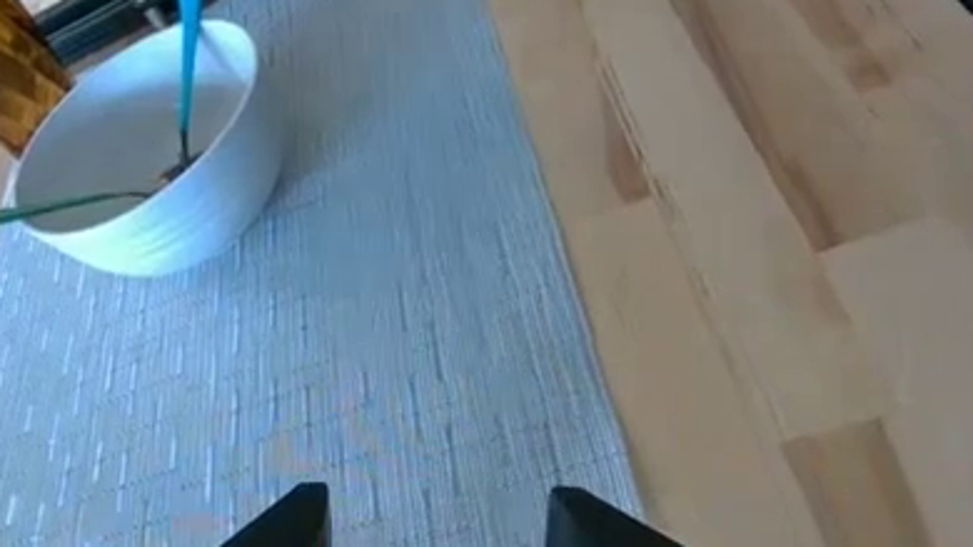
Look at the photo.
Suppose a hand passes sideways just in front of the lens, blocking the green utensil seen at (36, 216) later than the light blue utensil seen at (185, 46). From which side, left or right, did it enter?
right
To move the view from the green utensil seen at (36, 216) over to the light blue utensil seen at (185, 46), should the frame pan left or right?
right
